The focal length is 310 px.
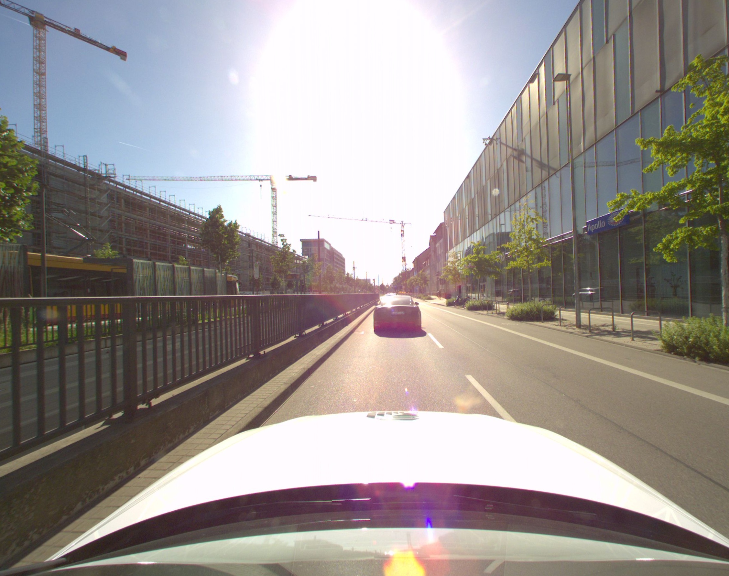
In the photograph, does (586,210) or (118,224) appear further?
(118,224)

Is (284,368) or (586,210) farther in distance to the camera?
(586,210)

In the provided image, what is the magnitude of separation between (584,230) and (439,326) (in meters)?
10.9

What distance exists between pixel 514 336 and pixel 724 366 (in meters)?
5.11

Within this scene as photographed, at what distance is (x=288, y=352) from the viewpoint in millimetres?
6180

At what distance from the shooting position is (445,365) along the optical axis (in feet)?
20.8

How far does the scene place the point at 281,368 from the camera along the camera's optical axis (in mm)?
5720

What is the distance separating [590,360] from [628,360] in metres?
0.81

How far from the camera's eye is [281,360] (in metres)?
5.79

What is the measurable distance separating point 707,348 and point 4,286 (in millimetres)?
17330

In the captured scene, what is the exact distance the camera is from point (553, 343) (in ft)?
28.9

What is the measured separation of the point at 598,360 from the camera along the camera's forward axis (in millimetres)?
6529

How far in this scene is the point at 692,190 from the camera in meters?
7.46

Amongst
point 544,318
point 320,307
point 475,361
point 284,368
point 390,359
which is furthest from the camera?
point 544,318

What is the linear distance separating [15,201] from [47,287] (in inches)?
129

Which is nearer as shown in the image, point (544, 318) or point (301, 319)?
point (301, 319)

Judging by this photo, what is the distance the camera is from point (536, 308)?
15546 millimetres

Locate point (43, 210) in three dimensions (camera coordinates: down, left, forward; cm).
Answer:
(-234, 980, 1046)

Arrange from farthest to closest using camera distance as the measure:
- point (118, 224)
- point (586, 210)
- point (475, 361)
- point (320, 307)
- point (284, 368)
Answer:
point (118, 224), point (586, 210), point (320, 307), point (475, 361), point (284, 368)

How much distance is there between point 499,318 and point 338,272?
139 feet

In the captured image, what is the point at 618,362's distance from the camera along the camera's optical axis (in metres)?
6.26

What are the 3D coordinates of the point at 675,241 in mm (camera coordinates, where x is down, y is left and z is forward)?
(-1183, -8042, 7537)

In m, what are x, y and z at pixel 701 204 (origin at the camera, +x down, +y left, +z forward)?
(-2.06, -8.44, 7.27)
